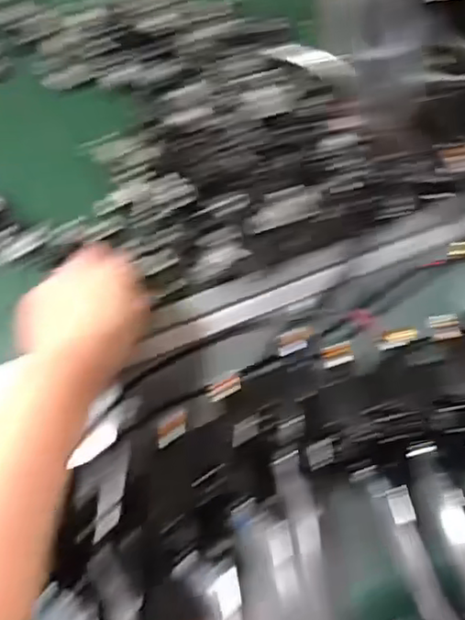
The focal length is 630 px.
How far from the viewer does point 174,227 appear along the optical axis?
22.08 inches

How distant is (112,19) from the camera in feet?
2.277

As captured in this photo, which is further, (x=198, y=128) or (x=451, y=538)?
(x=198, y=128)

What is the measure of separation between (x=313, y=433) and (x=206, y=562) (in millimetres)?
108

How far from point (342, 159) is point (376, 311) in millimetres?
148

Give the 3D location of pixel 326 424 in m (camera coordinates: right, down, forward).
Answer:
(0.068, 0.079, 0.433)

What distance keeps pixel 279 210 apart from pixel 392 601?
31.1 centimetres

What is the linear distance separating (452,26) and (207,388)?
43.6 cm

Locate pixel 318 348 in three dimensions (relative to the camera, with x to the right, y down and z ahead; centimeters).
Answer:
(7.0, 3.0, 48.7)

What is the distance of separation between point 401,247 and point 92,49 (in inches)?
15.18

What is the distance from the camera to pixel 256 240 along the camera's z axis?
1.756ft

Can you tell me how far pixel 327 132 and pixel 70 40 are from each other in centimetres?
30.5

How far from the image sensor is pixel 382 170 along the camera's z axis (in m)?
0.545

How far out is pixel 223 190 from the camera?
56.5 centimetres

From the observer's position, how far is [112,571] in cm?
42.6

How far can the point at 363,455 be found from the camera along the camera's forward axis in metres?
0.415

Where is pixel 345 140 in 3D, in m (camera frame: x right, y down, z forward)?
(0.103, -0.152, 0.555)

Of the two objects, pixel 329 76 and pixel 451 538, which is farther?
pixel 329 76

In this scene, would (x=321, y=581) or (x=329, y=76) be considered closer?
(x=321, y=581)

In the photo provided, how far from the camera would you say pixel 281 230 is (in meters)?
0.533

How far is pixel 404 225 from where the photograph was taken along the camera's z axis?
0.532 m
